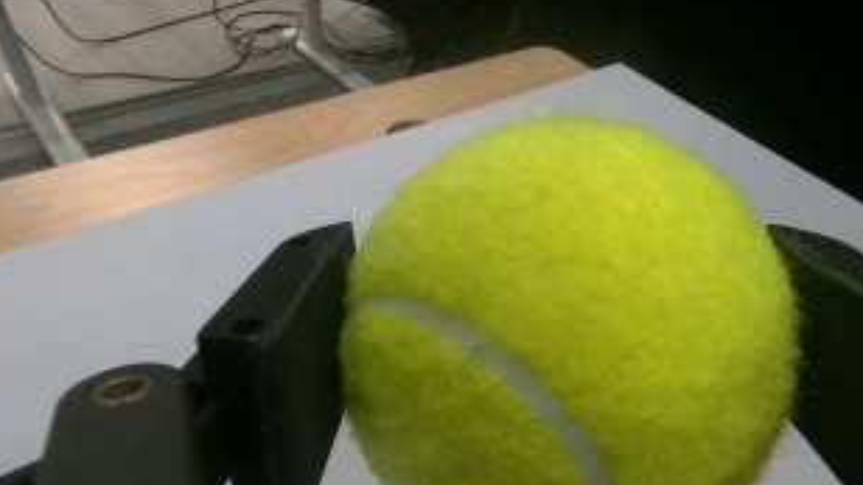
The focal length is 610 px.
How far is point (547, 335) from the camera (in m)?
0.075
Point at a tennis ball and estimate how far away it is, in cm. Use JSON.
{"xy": [570, 340], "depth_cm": 7.4}
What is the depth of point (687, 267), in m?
0.078
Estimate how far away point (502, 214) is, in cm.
7.9
